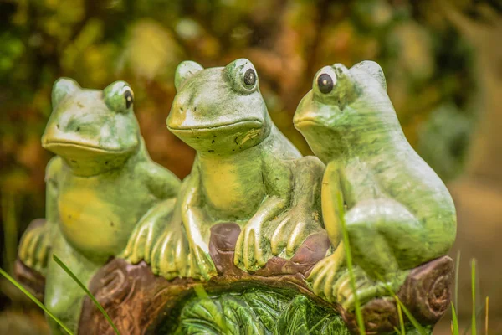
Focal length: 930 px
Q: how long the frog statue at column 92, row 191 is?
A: 16.4 cm
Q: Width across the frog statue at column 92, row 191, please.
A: 8.2 cm
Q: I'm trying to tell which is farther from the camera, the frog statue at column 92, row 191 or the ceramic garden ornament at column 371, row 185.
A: The frog statue
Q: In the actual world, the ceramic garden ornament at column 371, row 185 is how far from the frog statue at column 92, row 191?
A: 19.5 cm
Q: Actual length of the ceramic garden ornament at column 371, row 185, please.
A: 12.4 cm
